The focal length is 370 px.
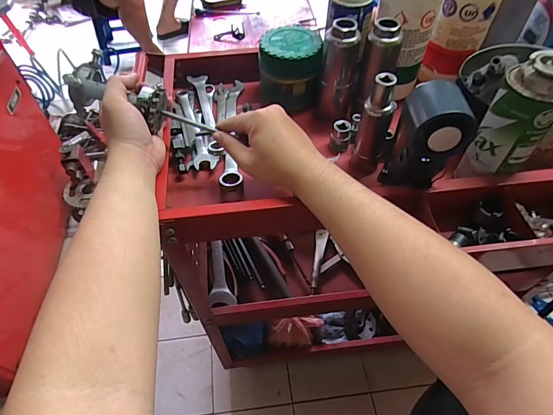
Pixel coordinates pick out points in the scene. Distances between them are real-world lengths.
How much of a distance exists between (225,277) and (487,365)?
1.764ft

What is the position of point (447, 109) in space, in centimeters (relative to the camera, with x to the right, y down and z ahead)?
(16.2, -9.4, 35.8)

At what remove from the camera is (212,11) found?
205.1cm

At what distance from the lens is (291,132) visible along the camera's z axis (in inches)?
17.07

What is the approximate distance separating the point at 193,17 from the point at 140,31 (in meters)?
0.368

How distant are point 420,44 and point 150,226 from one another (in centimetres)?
48.2

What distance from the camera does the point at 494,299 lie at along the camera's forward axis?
286mm

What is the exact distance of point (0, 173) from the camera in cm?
120.6

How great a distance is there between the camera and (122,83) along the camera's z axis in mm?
432

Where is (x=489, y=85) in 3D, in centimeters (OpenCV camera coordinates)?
(26.8, -15.4, 47.6)

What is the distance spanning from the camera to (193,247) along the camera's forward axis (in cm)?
71.1

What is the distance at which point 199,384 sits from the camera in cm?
98.7

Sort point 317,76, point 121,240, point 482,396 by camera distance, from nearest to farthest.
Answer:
point 482,396 < point 121,240 < point 317,76

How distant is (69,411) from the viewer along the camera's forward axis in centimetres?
21.5

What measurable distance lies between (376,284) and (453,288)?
0.068 meters

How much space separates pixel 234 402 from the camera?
0.955 m

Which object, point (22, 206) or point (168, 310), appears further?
point (22, 206)

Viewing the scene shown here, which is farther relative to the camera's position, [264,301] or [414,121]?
[264,301]

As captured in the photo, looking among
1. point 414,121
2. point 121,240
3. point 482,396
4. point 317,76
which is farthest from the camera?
point 317,76

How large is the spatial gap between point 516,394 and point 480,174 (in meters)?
0.306

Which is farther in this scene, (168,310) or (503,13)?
(168,310)

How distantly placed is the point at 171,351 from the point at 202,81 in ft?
2.482

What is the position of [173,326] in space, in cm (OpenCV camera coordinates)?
(-30.1, 34.6, 106.5)
